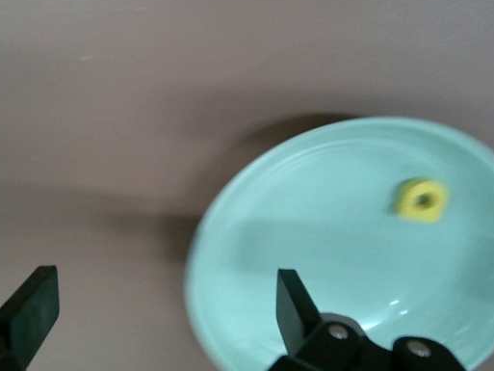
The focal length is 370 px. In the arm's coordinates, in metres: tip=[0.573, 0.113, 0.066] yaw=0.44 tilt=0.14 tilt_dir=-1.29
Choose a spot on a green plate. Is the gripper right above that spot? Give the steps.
Green plate: at (299, 198)
Going straight down, the gripper lands at: (178, 208)
Gap right in the picture ≈ 0.073 m
Gap up in the picture ≈ 0.009 m
Picture right, in the arm's axes = (cos(yaw), sin(yaw)) = (cos(0.44), sin(0.44)) = (0.905, 0.426)
Picture up, in the arm's axes = (-sin(yaw), cos(yaw)) = (-0.426, 0.905)
Move = gap right × picture right + gap up × picture up = 0.073 × (0.905, 0.426) + 0.009 × (-0.426, 0.905) = (0.062, 0.039) m
Target = tip + move = (0.573, 0.113) + (0.062, 0.039) = (0.635, 0.152) m
Length of the move = √(0.062² + 0.039²) = 0.073 m
Lined up (within 0.02 m)? 0.073 ≥ 0.02, so no
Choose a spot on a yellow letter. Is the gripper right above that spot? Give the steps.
Yellow letter: at (421, 200)
Going straight down, the gripper lands at: (178, 208)
Gap right in the picture ≈ 0.146 m
Gap up in the picture ≈ 0.007 m
Picture right, in the arm's axes = (cos(yaw), sin(yaw)) = (cos(0.44), sin(0.44)) = (0.905, 0.426)
Picture up, in the arm's axes = (-sin(yaw), cos(yaw)) = (-0.426, 0.905)
Move = gap right × picture right + gap up × picture up = 0.146 × (0.905, 0.426) + 0.007 × (-0.426, 0.905) = (0.129, 0.069) m
Target = tip + move = (0.573, 0.113) + (0.129, 0.069) = (0.702, 0.182) m
Length of the move = √(0.129² + 0.069²) = 0.146 m
Lined up (within 0.02 m)? 0.146 ≥ 0.02, so no
